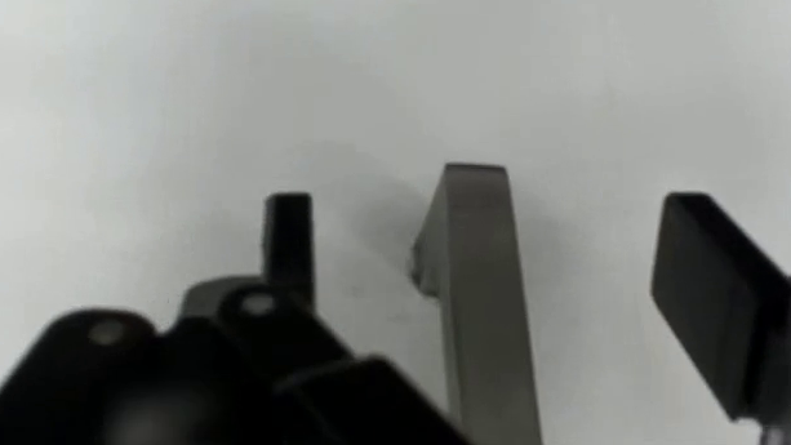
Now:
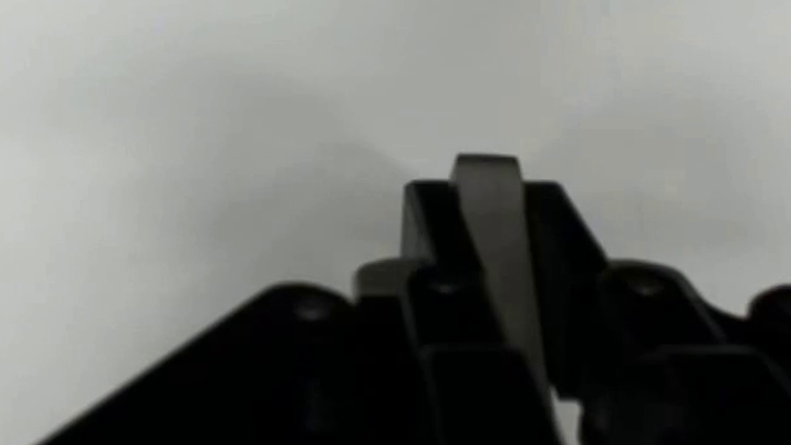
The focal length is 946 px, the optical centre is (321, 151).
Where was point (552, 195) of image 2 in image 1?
moved
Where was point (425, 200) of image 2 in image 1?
moved
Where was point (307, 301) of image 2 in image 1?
on the gripper
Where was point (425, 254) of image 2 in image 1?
on the gripper
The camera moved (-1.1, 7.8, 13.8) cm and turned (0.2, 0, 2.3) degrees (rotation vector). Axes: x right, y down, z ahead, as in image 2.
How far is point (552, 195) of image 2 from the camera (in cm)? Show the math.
Match in image 1: it moved, so can't triangulate
Estimated depth ≈ 16.0 cm
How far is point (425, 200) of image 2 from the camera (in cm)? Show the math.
Match in image 1: it moved, so can't triangulate
Estimated depth ≈ 15.9 cm
